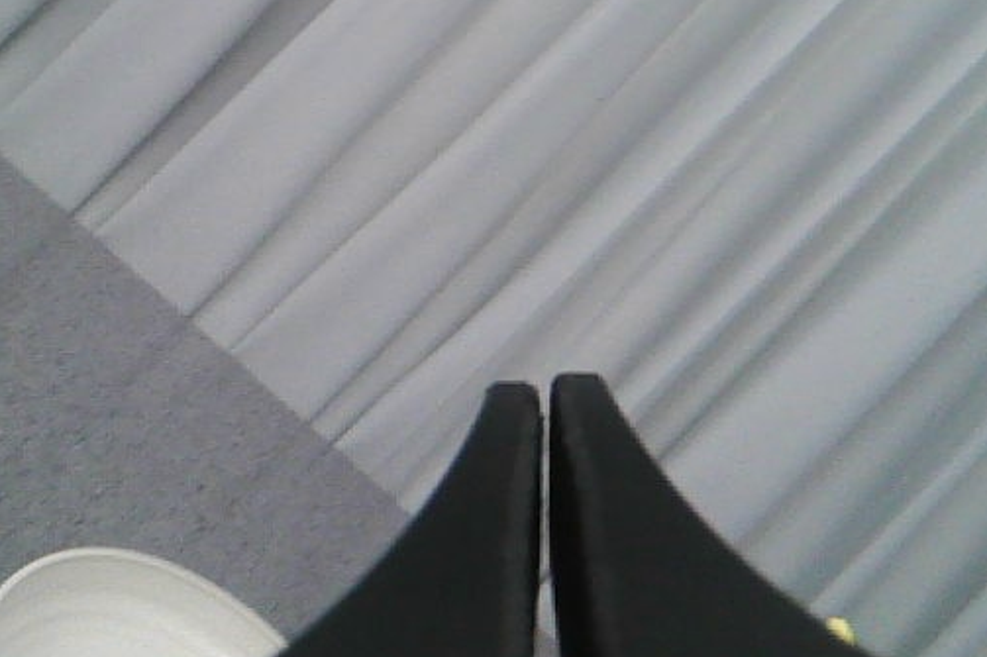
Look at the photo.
the white plate left-right relation to gripper:
Left.
Up/down to aim the gripper at the white plate (camera frame):
Down.
end effector approach offset of the white plate:
19.7 centimetres.
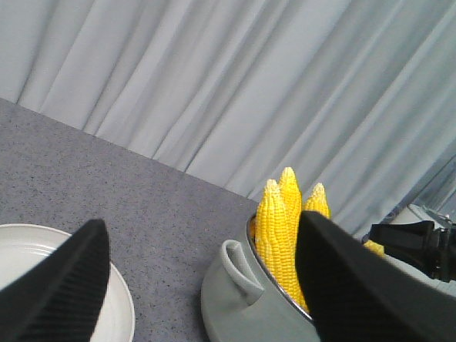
the pot left-right relation to gripper:
Right.
Up/down to aim the gripper at the pot (camera frame):
Down.
end effector approach offset of the pot:
21.4 centimetres.
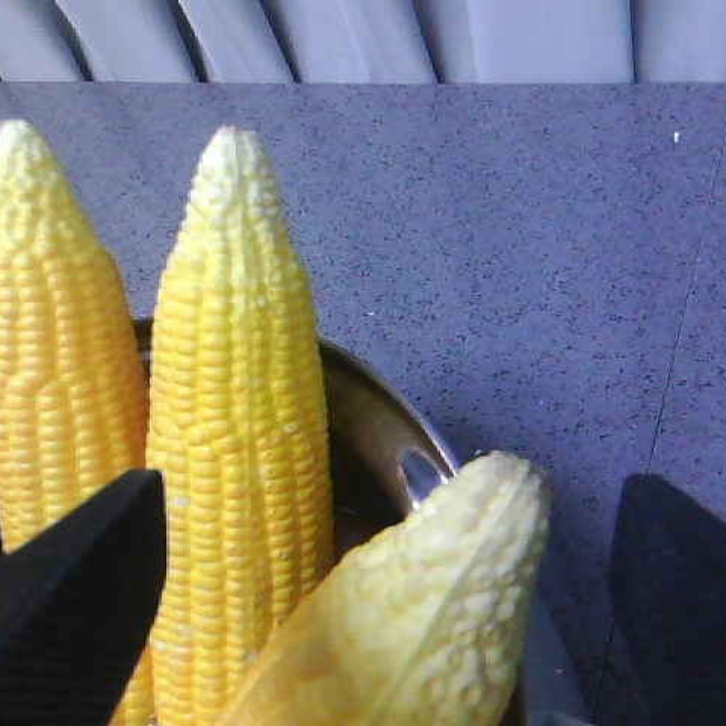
the corn at x=236, y=434 left-right relation to gripper:
Left.
Up/down to aim the gripper at the cob at x=407, y=639 (camera frame):
Down.
end effector approach offset of the corn at x=236, y=434:
6.0 centimetres.
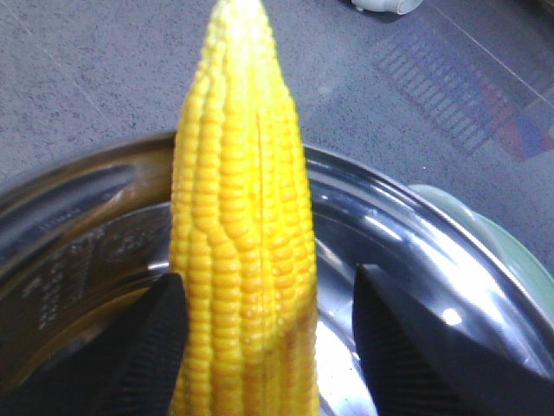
Up/down to aim the gripper at the cob (camera frame):
Up.
